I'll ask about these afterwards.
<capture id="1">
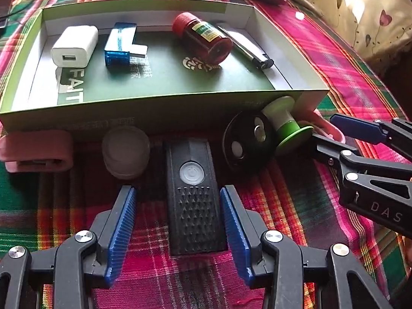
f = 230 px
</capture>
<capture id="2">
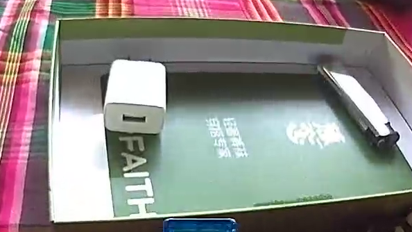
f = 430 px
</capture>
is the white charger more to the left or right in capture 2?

Left.

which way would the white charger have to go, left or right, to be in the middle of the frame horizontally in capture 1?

Right.

